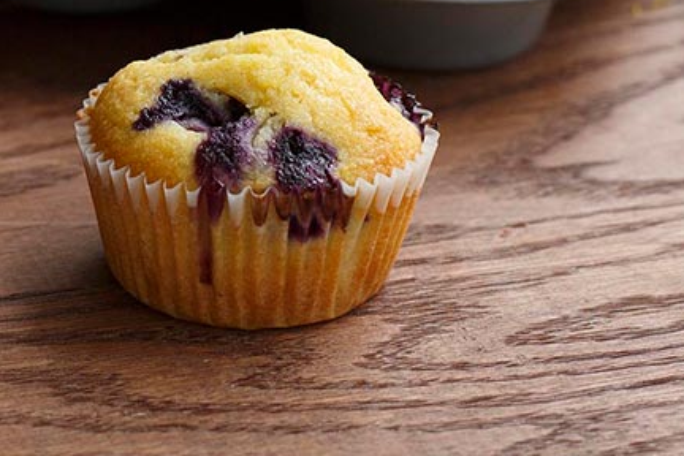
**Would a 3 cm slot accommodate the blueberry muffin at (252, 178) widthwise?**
no

